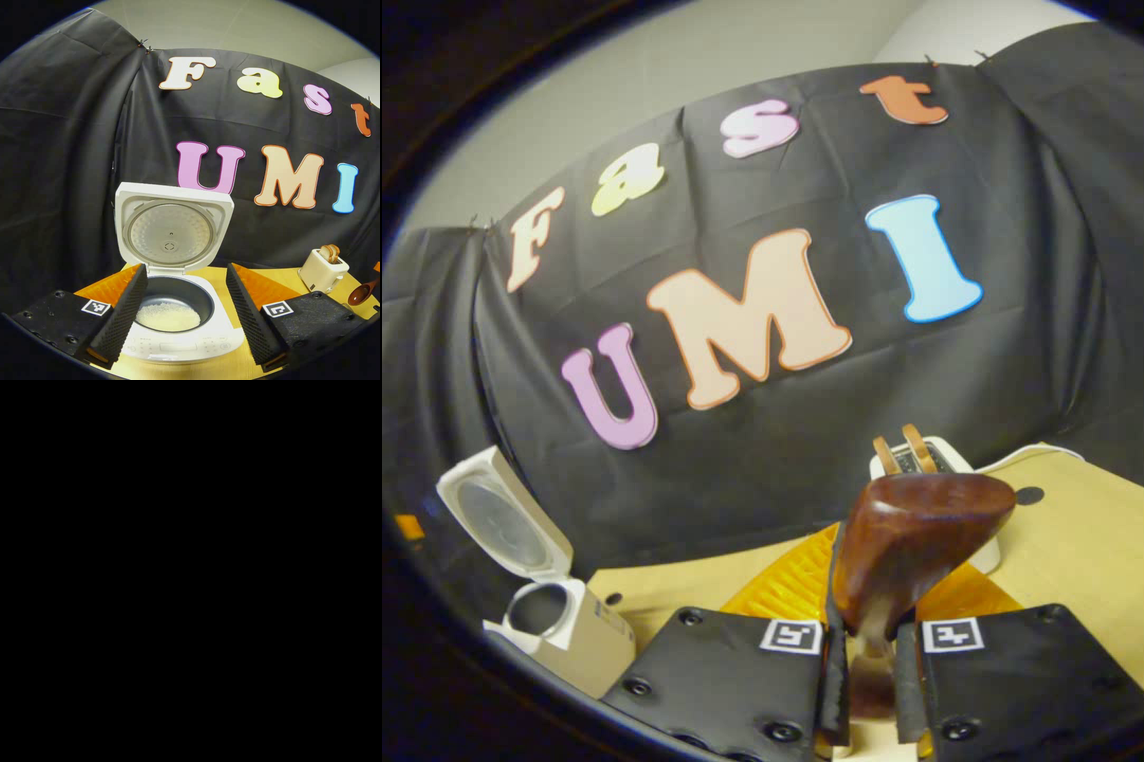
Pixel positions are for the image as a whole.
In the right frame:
depth of the spot at pixel (988, 271)

21.8 inches

What's the distance from my viewpoint to the spot at pixel (793, 374)?

26.6 inches

Tell me the distance from the camera to the spot at pixel (891, 361).

24.6 inches

